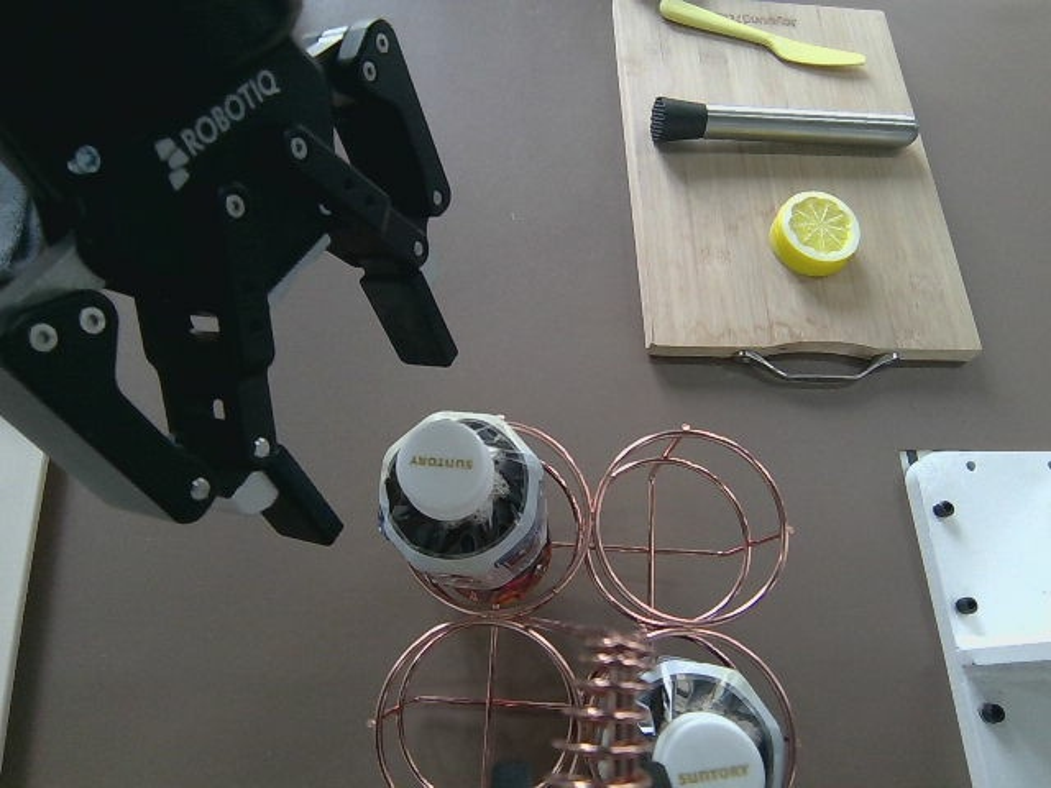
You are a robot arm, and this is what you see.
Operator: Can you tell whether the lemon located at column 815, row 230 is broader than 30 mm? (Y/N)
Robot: Y.
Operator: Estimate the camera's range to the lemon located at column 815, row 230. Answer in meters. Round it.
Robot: Somewhere near 0.54 m.
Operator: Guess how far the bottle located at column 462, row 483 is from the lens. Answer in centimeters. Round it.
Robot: Around 28 cm.
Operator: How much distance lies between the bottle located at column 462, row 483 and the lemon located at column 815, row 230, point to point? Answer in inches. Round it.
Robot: Best guess: 15 in.
